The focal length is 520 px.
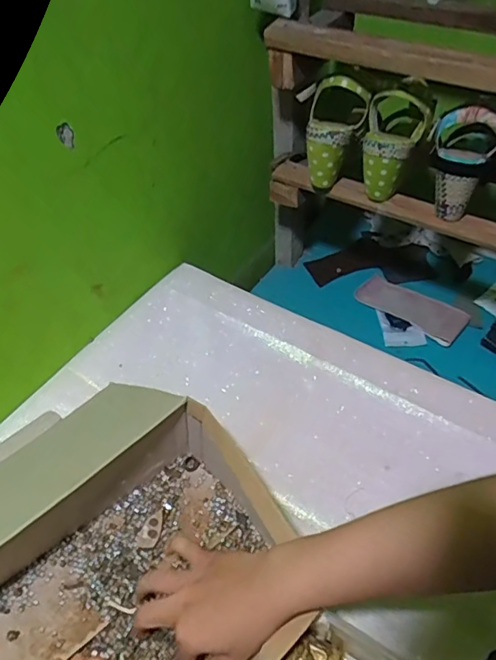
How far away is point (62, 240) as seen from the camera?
1.931 feet

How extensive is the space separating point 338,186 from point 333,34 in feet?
0.66

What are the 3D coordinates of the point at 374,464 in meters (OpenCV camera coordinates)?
(0.143, 0.151, 0.582)

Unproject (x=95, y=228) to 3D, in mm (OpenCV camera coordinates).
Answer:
(-182, -122, 623)

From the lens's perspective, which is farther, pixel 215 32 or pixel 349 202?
pixel 349 202

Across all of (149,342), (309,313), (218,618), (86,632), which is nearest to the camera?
(218,618)

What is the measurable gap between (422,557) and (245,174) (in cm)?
66.7

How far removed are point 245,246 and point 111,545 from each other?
0.59m

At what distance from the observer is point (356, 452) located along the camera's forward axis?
1.941 ft

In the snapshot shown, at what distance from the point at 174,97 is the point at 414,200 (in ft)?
1.11

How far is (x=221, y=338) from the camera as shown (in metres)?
0.70

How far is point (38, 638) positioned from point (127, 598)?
3.16 inches

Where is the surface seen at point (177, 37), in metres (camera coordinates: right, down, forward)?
(-0.085, -0.354, 0.631)

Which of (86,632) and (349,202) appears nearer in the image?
(86,632)

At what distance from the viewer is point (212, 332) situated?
2.308 feet

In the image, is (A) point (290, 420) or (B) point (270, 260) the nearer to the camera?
(A) point (290, 420)

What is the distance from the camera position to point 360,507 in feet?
1.80

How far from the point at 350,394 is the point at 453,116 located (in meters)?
0.34

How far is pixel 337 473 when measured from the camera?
57.7 cm

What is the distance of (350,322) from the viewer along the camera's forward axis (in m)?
0.90

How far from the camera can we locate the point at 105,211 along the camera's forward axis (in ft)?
2.04

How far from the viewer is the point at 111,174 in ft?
1.98

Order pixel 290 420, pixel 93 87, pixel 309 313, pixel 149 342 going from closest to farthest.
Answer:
pixel 93 87
pixel 290 420
pixel 149 342
pixel 309 313
